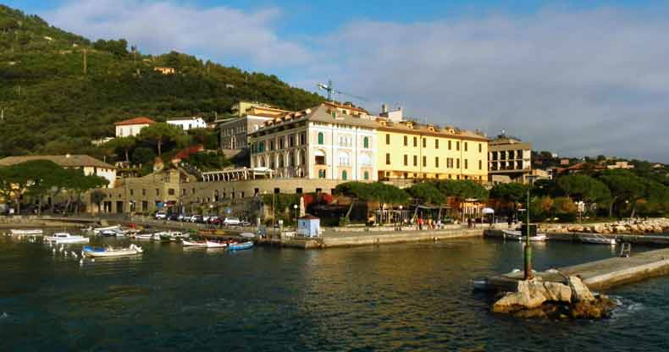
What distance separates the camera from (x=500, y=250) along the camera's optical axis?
4847 centimetres

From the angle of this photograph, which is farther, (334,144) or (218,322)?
(334,144)

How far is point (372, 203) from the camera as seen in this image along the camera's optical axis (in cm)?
6412

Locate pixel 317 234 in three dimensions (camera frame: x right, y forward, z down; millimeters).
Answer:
(-1491, 50031, 5313)

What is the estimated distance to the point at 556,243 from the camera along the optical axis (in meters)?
57.0

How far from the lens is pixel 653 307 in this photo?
25.3 m

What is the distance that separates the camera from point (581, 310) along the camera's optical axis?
2323 cm

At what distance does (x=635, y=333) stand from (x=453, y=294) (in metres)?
8.85

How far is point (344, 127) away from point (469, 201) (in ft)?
66.0

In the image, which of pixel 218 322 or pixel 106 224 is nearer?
pixel 218 322

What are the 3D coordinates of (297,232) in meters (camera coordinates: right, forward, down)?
(-3.39, 51.00, 5.18)

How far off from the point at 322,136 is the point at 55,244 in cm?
3356

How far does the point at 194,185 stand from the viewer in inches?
3130

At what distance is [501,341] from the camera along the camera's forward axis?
789 inches

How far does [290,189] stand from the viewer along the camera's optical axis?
65.6 metres

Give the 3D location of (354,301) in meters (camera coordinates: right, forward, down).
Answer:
(0.94, 26.28, 5.96)

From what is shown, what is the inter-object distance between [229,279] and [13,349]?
1412 centimetres

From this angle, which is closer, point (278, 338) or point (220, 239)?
point (278, 338)

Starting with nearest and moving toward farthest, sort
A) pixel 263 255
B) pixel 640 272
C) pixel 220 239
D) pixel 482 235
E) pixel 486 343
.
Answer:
pixel 486 343
pixel 640 272
pixel 263 255
pixel 220 239
pixel 482 235

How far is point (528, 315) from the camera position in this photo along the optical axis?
23.2 metres

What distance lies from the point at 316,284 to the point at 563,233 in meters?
39.1

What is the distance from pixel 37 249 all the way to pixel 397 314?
127 feet

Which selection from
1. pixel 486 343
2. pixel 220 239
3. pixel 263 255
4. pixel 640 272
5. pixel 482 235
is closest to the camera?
pixel 486 343
